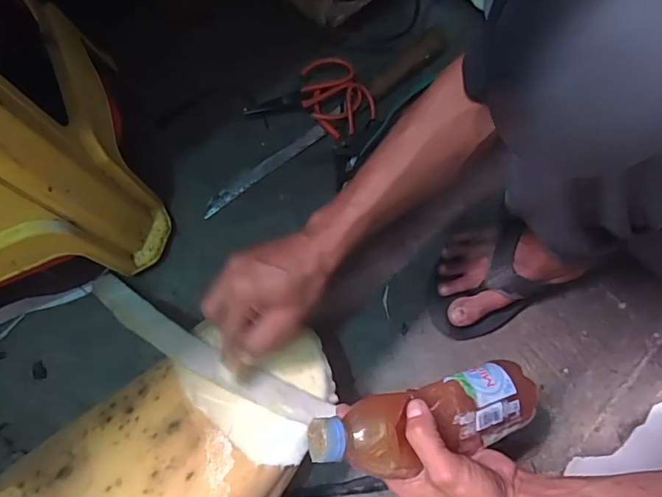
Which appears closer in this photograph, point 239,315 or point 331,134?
point 239,315

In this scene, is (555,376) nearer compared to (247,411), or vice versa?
(247,411)

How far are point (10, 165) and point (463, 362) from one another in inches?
20.85

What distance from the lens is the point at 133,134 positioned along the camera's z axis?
2.153ft

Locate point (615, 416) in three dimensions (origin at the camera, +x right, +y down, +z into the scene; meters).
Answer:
(0.345, 0.205, 0.579)

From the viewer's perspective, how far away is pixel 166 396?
1.594 ft

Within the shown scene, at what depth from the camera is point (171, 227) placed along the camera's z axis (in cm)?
62.4

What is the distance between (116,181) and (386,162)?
12.61 inches

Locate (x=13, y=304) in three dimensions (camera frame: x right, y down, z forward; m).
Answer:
(-0.413, 0.073, 0.610)

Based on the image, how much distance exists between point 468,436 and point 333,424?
124mm

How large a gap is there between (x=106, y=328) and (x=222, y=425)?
234 mm

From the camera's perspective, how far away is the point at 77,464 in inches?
18.41

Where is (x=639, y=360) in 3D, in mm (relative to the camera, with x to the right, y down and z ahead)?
(390, 142, 601)

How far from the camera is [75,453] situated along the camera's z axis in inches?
18.69

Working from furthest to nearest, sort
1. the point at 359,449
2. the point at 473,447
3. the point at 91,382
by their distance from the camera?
the point at 91,382
the point at 473,447
the point at 359,449

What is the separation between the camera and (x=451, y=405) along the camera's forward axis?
0.406 meters

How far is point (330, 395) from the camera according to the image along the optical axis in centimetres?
48.5

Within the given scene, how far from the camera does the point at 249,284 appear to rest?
0.404 metres

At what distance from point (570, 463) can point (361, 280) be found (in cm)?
32.5

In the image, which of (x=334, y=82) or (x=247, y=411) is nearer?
(x=247, y=411)

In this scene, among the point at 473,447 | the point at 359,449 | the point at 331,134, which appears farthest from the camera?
the point at 331,134

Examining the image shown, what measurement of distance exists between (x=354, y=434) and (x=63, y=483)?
0.301 meters

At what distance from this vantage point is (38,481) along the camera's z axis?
46.5 cm
